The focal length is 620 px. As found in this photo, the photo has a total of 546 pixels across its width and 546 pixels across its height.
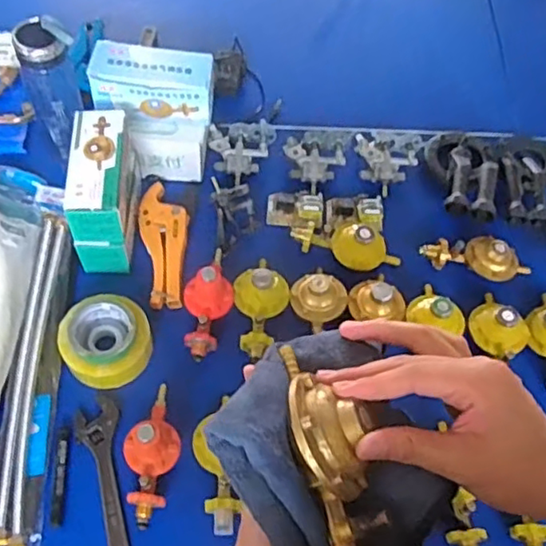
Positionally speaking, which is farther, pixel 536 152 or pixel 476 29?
pixel 476 29

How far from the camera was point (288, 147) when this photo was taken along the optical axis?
3.563ft

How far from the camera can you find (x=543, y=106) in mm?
1267

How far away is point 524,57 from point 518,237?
0.51 m

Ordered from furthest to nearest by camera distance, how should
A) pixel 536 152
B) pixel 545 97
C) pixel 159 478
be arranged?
pixel 545 97 → pixel 536 152 → pixel 159 478

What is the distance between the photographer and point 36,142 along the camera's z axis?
3.593ft

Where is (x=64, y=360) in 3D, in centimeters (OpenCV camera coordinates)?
(-29.5, 12.3, 85.7)

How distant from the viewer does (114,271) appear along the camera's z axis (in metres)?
0.96

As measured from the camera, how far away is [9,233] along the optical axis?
3.107 ft

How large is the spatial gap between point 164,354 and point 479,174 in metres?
0.58

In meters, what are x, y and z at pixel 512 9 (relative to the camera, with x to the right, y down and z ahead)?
(0.501, -0.548, 1.387)

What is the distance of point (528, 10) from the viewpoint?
1395mm

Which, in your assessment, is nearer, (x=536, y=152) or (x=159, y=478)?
(x=159, y=478)

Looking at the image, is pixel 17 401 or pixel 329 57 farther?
pixel 329 57

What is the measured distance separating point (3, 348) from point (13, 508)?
0.22 meters

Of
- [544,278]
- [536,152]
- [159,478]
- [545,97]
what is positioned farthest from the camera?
[545,97]

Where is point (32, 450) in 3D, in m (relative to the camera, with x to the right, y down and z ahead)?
(-0.323, 0.238, 0.802)

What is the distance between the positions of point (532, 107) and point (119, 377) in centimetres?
95.5

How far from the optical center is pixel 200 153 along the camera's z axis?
1042 millimetres

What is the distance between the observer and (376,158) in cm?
108.4

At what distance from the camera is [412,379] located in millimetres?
381

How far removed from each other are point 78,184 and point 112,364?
255 millimetres

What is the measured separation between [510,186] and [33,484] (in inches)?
33.86
